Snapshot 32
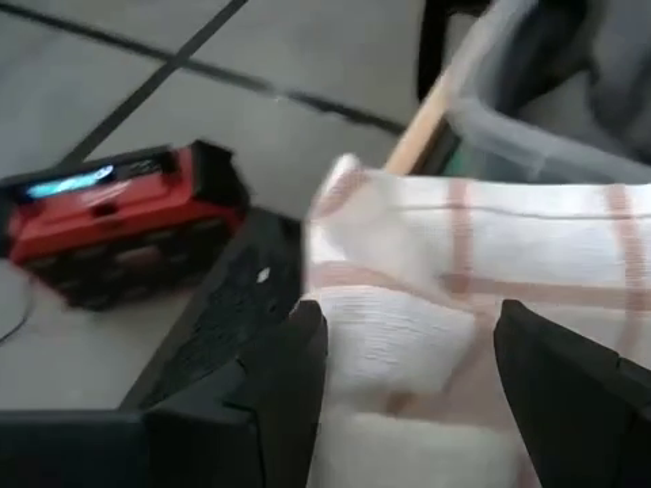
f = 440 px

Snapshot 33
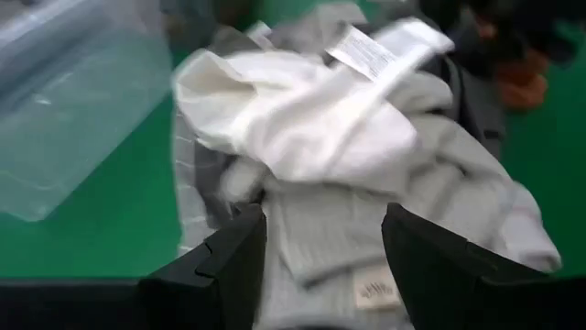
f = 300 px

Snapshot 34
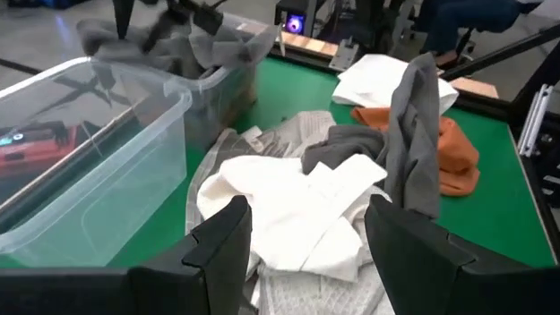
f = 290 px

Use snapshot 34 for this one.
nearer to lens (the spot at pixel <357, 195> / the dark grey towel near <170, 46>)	the spot at pixel <357, 195>
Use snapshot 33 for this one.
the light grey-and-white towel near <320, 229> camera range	8.3 inches
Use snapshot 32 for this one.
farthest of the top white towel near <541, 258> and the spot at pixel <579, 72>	the spot at pixel <579, 72>
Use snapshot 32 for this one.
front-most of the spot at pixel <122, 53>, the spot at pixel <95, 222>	the spot at pixel <95, 222>
